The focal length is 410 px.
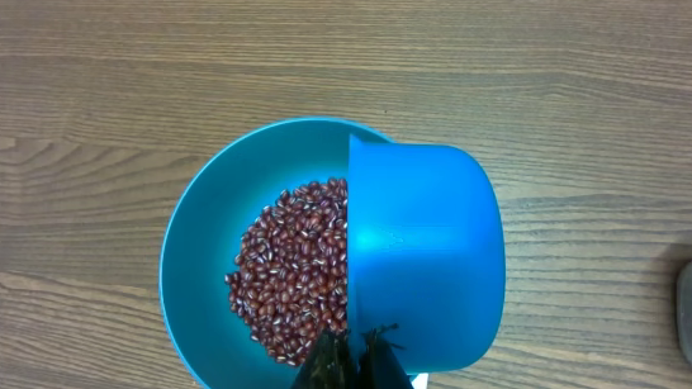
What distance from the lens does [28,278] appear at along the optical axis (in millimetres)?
358

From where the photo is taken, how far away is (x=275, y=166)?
0.277m

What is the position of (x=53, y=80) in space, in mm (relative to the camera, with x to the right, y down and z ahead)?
(-282, -110, 410)

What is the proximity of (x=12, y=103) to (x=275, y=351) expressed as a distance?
368 mm

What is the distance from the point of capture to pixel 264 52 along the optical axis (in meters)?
0.382

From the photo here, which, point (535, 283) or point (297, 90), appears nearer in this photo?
point (535, 283)

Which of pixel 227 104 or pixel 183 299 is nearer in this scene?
pixel 183 299

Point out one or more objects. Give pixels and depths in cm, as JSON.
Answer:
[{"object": "blue scoop", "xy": [422, 256], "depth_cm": 9.5}]

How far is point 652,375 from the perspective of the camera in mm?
268

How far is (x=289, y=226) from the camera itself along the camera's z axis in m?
0.281

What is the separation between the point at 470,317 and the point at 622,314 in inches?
10.01

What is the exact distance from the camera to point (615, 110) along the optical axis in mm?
319

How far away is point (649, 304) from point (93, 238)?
0.441 metres

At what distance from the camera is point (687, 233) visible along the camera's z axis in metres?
0.288

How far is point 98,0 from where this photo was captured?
429 millimetres

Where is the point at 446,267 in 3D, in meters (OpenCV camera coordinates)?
(0.024, 0.017, 0.095)

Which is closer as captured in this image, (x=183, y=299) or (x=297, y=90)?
(x=183, y=299)

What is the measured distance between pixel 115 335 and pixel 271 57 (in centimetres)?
26.9
